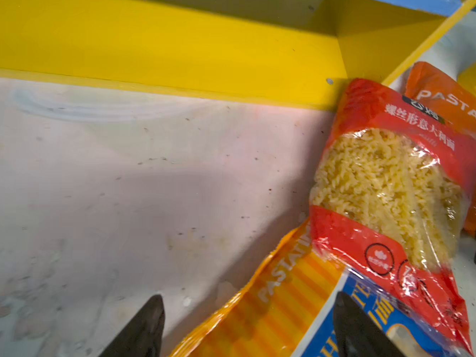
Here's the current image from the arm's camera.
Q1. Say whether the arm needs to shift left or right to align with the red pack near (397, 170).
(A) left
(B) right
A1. B

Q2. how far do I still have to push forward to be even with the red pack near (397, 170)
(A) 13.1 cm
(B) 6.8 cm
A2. A

